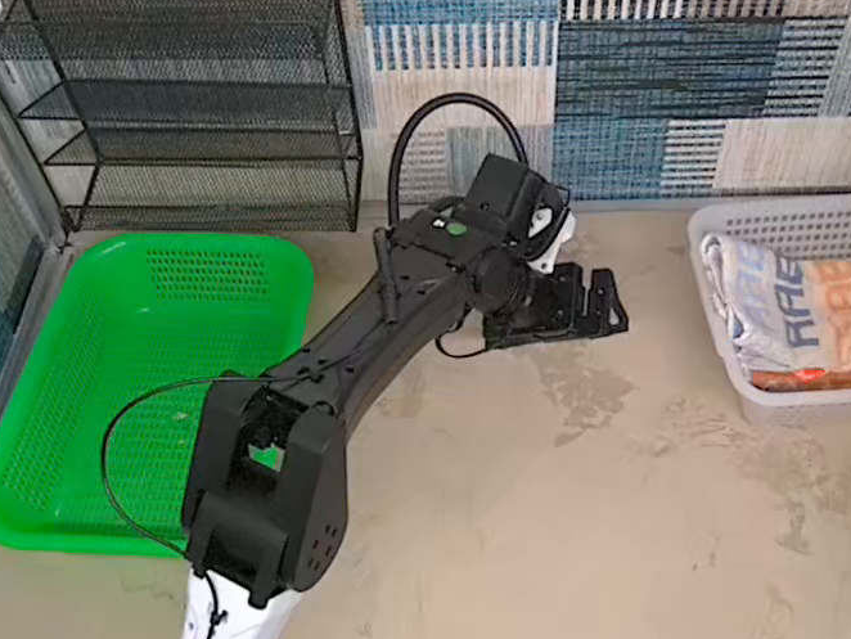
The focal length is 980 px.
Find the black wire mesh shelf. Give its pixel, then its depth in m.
(251, 118), 1.156 m
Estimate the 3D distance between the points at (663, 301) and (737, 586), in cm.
35.0
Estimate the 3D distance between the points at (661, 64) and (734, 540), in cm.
53.3
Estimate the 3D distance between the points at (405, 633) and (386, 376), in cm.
32.3
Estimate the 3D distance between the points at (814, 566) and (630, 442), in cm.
21.2
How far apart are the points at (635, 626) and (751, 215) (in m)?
0.466
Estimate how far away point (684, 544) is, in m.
0.946
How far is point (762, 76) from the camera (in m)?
1.135
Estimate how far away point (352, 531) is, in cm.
95.7
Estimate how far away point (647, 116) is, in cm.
117.6
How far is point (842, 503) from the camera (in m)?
0.972
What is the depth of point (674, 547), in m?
0.947
